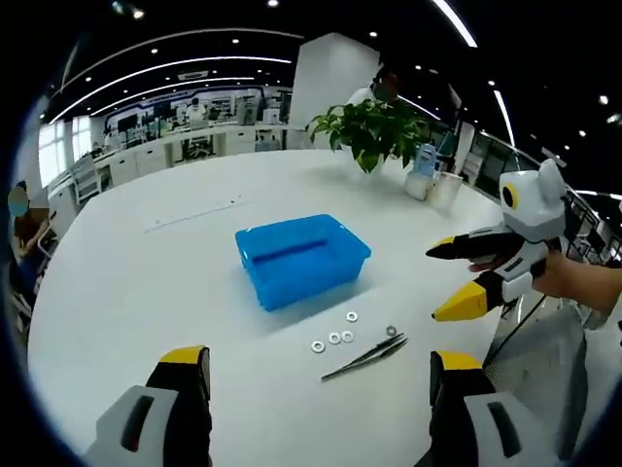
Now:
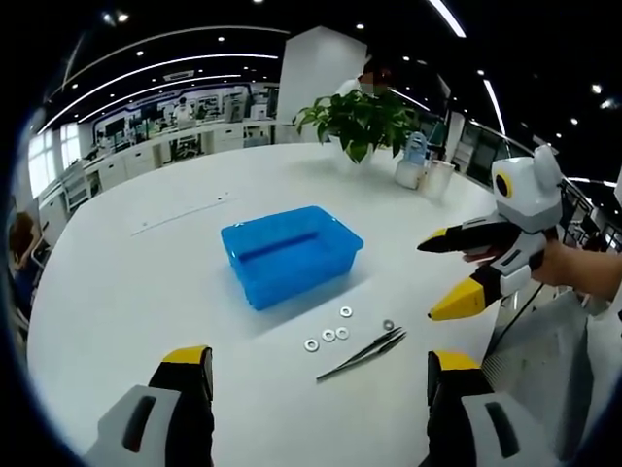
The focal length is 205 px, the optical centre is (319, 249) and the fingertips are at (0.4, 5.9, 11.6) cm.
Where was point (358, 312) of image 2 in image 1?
[363, 318]
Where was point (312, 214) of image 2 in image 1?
[322, 222]
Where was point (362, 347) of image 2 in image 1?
[366, 350]
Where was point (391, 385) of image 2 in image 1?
[392, 388]
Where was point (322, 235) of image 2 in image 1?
[331, 243]
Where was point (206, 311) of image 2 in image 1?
[217, 311]
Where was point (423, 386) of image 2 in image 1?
[425, 388]
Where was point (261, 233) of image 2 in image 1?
[273, 238]
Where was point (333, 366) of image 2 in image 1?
[338, 366]
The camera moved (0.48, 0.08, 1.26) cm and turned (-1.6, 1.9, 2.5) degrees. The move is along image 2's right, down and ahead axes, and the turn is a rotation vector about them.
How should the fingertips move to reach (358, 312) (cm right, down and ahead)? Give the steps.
In image 1: (363, 318)
Lens distortion: small
Corrected for the turn = (363, 318) rotated by (1.6, -1.9, -2.5) degrees = (358, 309)
Parallax in y = 309 − 312 = -3 px, too small to triangulate
Depth by eye ≈ 25.1 cm
Right of the camera ≈ 5.0 cm
Down from the camera ≈ 8.2 cm
Offset = (right, down, depth) − fingertips = (5.0, 8.2, 25.1) − (0.4, 5.9, 11.6) = (4.6, 2.3, 13.5) cm
Would closing now pinch that exact spot? no
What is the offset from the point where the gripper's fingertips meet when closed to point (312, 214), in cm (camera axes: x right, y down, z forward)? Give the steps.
In image 1: (322, 222)
Lens distortion: small
Corrected for the turn = (322, 222) rotated by (1.6, -1.9, -2.5) degrees = (314, 216)
Parallax in x = 314 − 312 = 2 px, too small to triangulate
Depth by eye ≈ 34.0 cm
Right of the camera = (x − centre x) × depth / focal length = (312 − 319) × 34.0 / 205 = -1.2 cm
Down from the camera = (y − centre y) × depth / focal length = (214 − 249) × 34.0 / 205 = -5.8 cm
Offset = (right, down, depth) − fingertips = (-1.2, -5.8, 34.0) − (0.4, 5.9, 11.6) = (-1.6, -11.7, 22.4) cm
Would closing now pinch that exact spot? no
